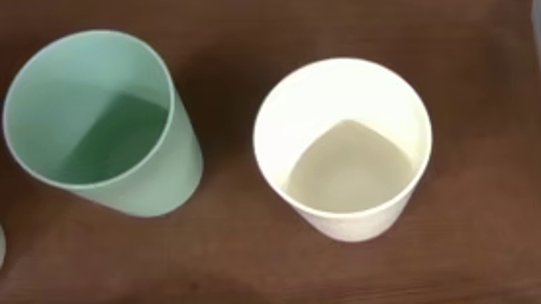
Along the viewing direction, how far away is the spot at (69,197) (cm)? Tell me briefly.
The spot at (69,197) appears at a camera distance of 38.8 centimetres.

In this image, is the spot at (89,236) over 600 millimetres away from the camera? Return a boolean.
false

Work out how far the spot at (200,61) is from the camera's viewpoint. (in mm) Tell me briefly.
From the lens, the spot at (200,61) is about 407 millimetres away.

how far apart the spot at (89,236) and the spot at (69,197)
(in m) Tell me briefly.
The distance separating the spot at (89,236) and the spot at (69,197) is roughly 0.027 metres.

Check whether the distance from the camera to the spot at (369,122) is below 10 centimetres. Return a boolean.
false

